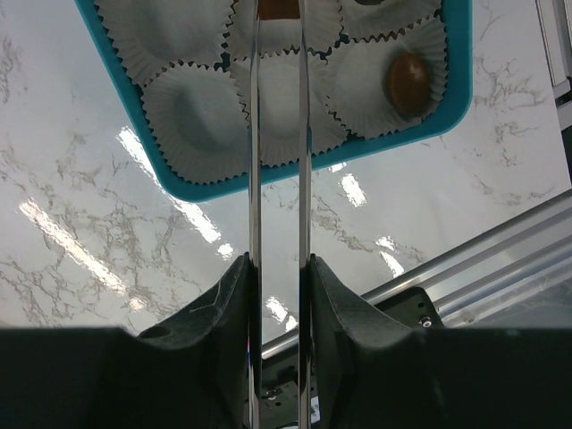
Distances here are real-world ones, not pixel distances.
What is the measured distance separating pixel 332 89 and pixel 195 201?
0.111 m

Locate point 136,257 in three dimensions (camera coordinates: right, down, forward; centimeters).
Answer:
(-12.2, 3.5, 28.6)

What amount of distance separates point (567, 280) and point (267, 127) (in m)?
0.322

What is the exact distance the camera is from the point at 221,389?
2.89 inches

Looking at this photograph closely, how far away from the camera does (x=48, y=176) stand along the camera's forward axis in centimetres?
25.0

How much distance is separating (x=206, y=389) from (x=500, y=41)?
10.94 inches

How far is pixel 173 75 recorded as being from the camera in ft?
0.673

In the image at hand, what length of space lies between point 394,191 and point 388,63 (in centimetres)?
9.7

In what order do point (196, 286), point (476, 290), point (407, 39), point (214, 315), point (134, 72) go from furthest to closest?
point (476, 290)
point (196, 286)
point (407, 39)
point (134, 72)
point (214, 315)

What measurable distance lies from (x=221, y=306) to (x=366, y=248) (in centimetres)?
22.7

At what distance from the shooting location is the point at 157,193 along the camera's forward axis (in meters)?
0.262

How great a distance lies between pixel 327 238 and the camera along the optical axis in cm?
29.3

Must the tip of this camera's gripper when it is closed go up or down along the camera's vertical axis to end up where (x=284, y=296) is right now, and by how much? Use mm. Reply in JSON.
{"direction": "down", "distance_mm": 53}

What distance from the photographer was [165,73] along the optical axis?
20.0cm

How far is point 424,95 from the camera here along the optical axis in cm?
22.5

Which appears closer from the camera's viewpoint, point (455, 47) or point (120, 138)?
point (455, 47)

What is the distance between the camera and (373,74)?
23.5 centimetres

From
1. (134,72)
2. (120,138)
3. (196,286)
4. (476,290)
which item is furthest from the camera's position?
(476,290)

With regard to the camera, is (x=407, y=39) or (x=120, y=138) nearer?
(x=407, y=39)

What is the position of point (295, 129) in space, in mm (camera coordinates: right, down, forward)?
(8, -60, 243)

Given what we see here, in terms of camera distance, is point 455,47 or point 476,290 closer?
point 455,47

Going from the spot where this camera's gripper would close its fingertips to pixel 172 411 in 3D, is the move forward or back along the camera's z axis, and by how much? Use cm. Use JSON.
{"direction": "back", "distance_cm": 9.6}

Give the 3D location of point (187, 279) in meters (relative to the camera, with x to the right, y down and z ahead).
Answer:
(-0.083, 0.055, 0.300)

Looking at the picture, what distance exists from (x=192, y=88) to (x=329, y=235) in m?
0.154

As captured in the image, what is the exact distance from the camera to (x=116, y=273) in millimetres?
292

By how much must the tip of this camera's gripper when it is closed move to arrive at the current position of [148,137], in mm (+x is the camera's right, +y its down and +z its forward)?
(-76, -66, 53)

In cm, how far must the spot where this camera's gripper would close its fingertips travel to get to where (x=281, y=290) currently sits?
17.1
